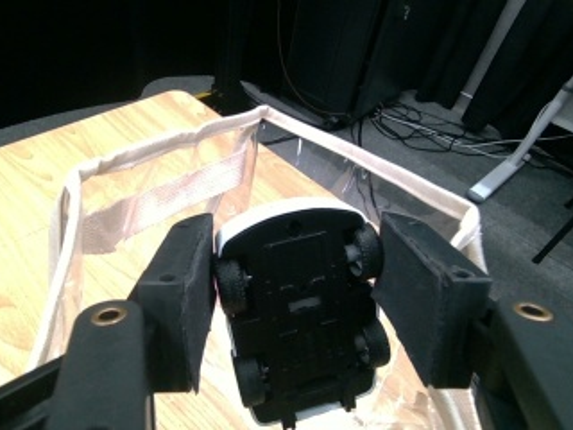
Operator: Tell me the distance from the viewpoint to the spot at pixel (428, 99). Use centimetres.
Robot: About 214.6 cm from the camera.
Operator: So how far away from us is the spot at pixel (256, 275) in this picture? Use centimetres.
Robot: It's about 9.4 cm away.
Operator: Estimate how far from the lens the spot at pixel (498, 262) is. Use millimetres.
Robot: Approximately 1384 mm.
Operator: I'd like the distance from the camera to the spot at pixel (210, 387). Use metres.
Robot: It's about 0.300 m away.
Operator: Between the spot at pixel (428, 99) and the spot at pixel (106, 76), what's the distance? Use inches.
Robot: Best guess: 64.5 in.
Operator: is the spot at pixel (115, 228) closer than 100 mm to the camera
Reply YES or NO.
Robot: NO
